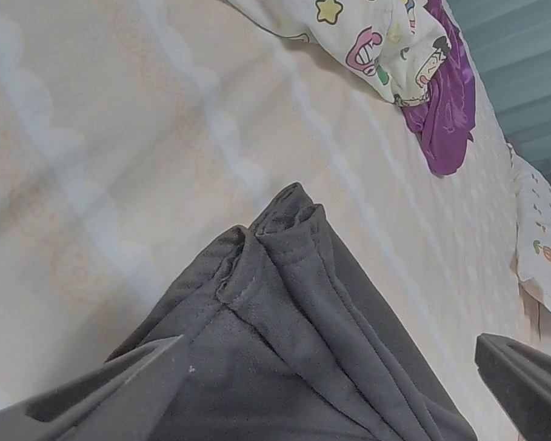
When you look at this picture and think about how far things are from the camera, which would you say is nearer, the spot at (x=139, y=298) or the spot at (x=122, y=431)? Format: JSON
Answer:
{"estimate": "spot at (x=122, y=431)"}
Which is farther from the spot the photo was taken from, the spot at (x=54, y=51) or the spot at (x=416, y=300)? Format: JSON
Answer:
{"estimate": "spot at (x=416, y=300)"}
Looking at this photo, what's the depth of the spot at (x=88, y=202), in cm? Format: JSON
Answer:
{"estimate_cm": 12}
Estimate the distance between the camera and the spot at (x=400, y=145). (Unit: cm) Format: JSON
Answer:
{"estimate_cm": 30}
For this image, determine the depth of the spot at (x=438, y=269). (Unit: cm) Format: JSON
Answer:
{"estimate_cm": 32}
